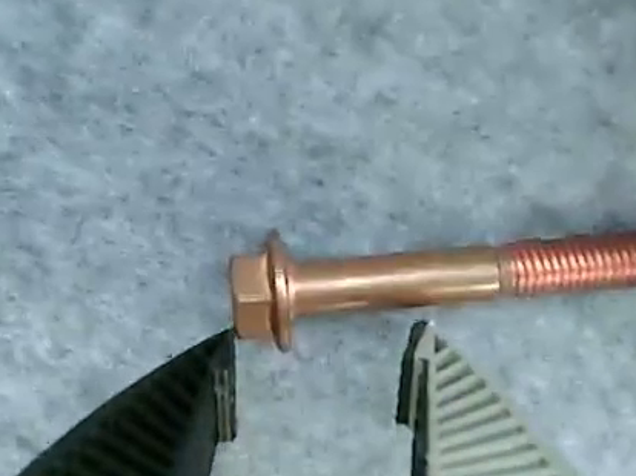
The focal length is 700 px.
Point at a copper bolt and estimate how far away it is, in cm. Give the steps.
Position in the image: (440, 278)
Opposite edges: (231, 292), (598, 288)
Apparent size = √((598 − 231)² + (292 − 288)²) = 367 px
Actual size ≈ 6.1 cm
Distance from the camera = focal length × actual size / apparent size = 700 × 6.1 / 367 = 11.6 cm
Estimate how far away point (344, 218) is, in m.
0.116
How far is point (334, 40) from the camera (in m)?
0.105
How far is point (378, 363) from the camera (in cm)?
12.6
